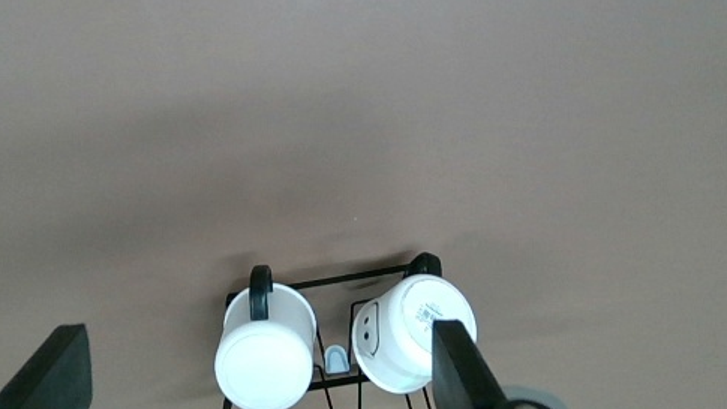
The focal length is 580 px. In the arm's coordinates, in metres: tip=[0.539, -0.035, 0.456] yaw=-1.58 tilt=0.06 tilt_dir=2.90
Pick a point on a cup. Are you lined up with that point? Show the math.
Cup: pixel (264, 354)
Where the gripper would land: (291, 104)
Offset right in the picture ≈ -0.022 m
Offset up in the picture ≈ -0.192 m
Picture right, in the arm's axes = (cos(yaw), sin(yaw)) = (cos(-1.58), sin(-1.58)) = (-0.009, -1.000)
Picture up, in the arm's axes = (-sin(yaw), cos(yaw)) = (1.000, -0.009)
Move = offset right * picture right + offset up * picture up = -0.022 * (-0.009, -1.000) + (-0.192) * (1.000, -0.009) = (-0.192, 0.024) m
Goal = tip + move = (0.539, -0.035) + (-0.192, 0.024) = (0.347, -0.011) m
Length of the move = sqrt((-0.192)^2 + 0.024^2) = 0.193 m
Lined up (within 0.02 m)? 0.193 >= 0.02, so no
